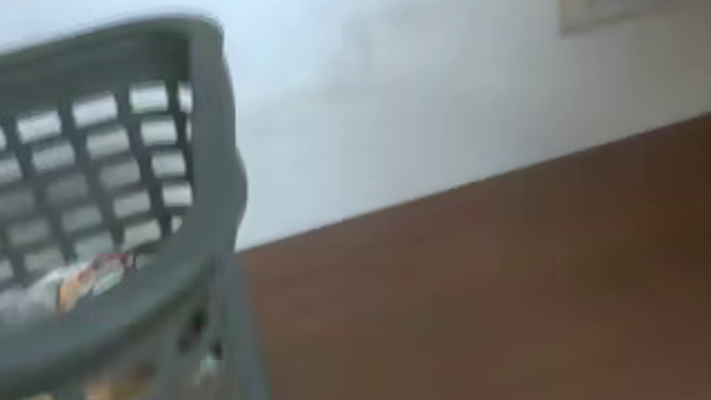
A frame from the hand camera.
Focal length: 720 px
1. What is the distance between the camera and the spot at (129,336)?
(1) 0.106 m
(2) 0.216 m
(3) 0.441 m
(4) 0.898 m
2
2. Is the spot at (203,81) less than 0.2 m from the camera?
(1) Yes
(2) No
2
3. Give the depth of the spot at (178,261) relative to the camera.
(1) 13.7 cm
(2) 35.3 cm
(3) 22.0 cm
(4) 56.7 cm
3
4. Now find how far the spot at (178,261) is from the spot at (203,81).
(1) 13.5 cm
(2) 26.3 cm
1
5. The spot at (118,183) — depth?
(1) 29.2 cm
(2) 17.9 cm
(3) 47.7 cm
3
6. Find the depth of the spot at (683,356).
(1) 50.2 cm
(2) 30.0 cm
1
